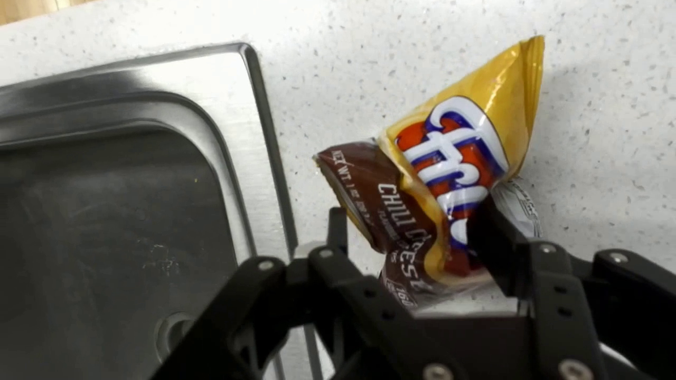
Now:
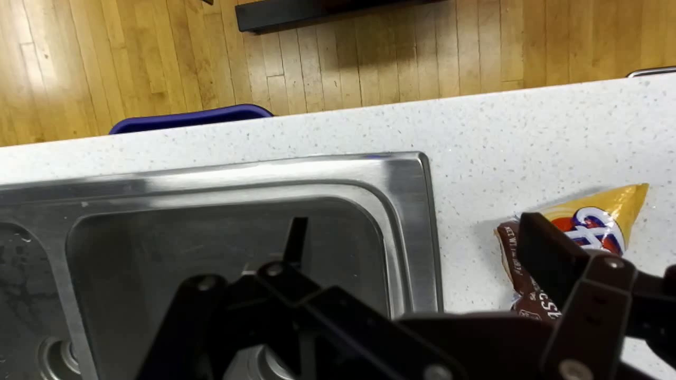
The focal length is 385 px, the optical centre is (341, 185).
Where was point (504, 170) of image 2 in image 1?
[362, 62]
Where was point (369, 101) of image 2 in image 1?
hidden
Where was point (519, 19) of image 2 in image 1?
out of view
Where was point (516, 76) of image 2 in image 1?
hidden
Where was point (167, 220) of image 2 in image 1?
[49, 177]
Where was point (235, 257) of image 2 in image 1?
[126, 220]
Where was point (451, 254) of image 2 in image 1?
[304, 198]
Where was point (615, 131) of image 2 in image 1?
out of view
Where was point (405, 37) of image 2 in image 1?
out of view
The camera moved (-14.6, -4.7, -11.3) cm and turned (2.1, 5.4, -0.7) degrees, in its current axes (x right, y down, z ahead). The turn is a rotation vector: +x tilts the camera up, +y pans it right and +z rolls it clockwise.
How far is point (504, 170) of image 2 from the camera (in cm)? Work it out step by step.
Same point in image 1: (362, 62)
Lens distortion: small
With the camera's turn undone = (362, 62) rotated by (-2.1, -5.4, 0.7) degrees = (327, 78)
Shift in x = 327 - 504 = -177 px
Pixels from centre = 327 - 341 = -14 px
Depth = (focal length × move right - pixels from centre × move ahead) / shift = (385 × (-14.6) - (-14) × (-11.3)) / (-177) = (-5621 - 158.2) / (-177) = -5779.2 / (-177) = 32.7 cm
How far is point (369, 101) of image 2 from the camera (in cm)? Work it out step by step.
Same point in image 1: hidden, so can't triangulate
Estimated depth ≈ 118.3 cm
